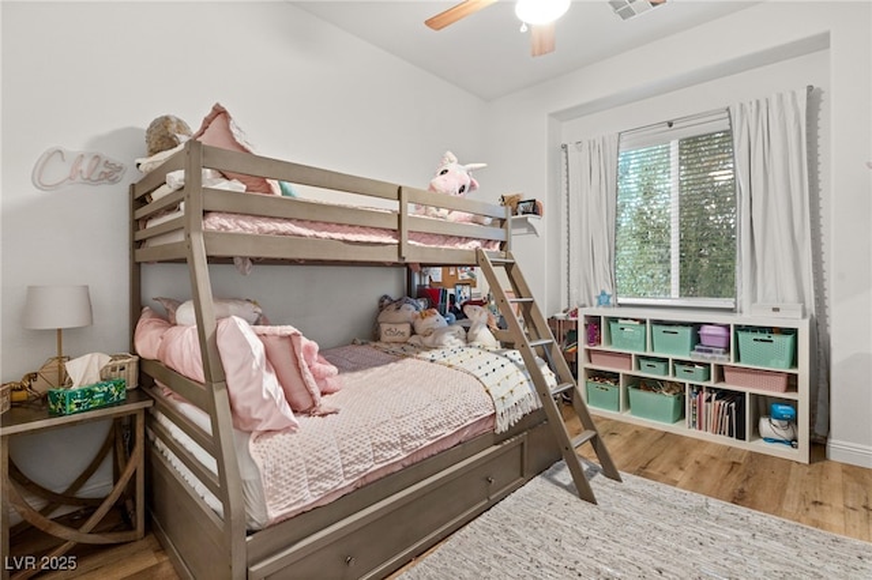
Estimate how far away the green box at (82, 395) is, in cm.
178.1
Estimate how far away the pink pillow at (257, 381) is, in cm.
141.7
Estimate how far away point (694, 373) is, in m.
3.13
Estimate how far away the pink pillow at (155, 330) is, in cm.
207.7
